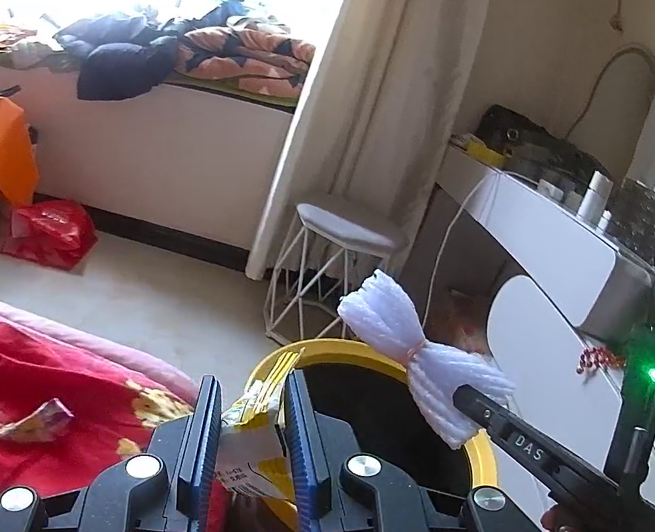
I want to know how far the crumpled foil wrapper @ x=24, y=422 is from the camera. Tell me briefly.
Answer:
Maybe 0.219 m.
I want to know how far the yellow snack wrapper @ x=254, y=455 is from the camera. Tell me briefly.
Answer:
Maybe 0.108 m.
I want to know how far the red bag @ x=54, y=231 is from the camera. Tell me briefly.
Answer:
Maybe 1.188 m.
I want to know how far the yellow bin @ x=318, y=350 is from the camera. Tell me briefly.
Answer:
Maybe 0.447 m.
